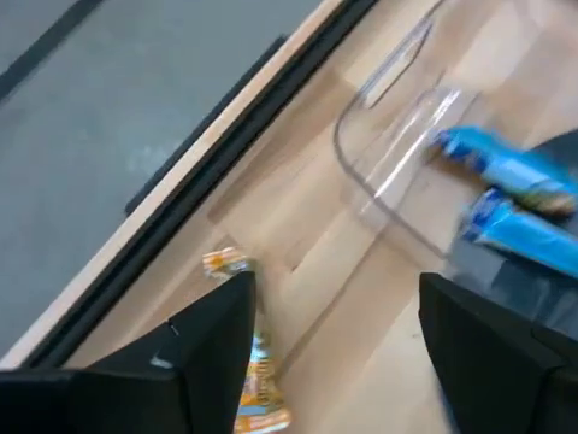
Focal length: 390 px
Q1. How far away does the point at (556, 374) sit from the point where this was shot? Roughly is fine. Say it as you would aloud.
A1. fifty-five millimetres

Q2. Which of the two, the point at (78, 200) or the point at (171, 238), is further from the camera?
A2. the point at (78, 200)

Q3. Between the point at (30, 163) and the point at (163, 394), which is nearer the lens?
A3. the point at (163, 394)

Q4. What depth would a depth sensor at the camera report for the point at (538, 261)? Roughly is fine. Say it as you would aloud.
A4. two hundred eighty-two millimetres

